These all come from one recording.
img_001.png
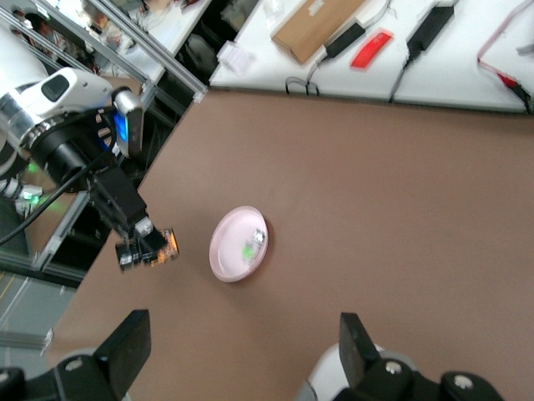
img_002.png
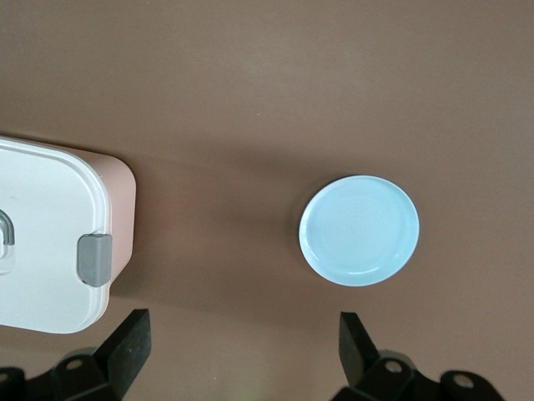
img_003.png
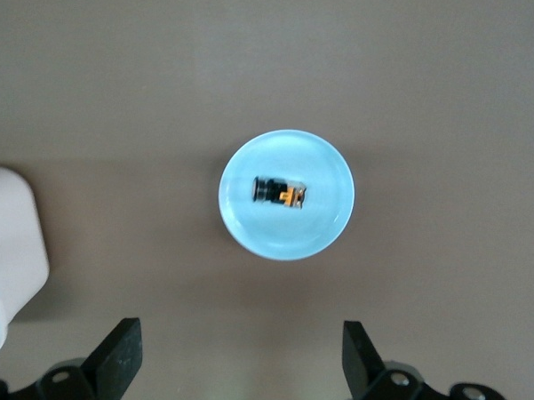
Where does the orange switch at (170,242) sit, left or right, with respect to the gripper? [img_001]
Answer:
left
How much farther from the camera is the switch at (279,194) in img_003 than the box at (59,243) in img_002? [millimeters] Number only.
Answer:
83
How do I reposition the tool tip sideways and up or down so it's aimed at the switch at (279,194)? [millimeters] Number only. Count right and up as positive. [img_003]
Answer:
[29, 38]
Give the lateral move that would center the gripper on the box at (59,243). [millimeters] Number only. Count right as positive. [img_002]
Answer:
-232
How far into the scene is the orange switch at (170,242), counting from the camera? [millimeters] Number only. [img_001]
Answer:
473
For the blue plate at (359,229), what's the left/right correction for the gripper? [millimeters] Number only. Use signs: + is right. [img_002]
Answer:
161
